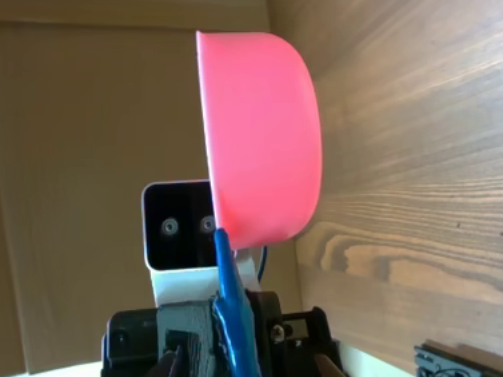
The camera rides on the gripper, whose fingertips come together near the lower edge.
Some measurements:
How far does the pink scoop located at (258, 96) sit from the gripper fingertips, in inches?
It's 3.1 inches.
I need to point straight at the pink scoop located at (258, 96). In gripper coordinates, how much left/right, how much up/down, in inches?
Move 0.1 inches right and 1.9 inches up.
